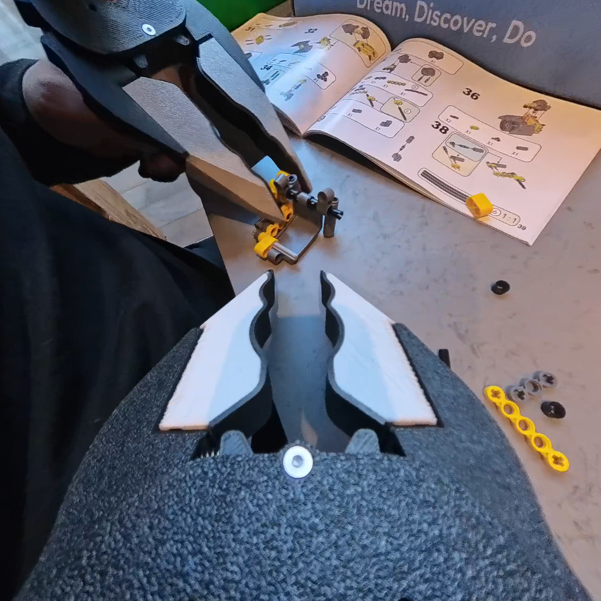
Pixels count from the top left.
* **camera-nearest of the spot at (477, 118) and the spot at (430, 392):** spot at (430, 392)
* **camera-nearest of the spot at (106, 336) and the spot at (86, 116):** spot at (106, 336)
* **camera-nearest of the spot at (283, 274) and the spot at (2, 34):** spot at (283, 274)
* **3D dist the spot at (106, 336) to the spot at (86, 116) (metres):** 0.15
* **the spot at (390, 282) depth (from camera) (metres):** 0.16
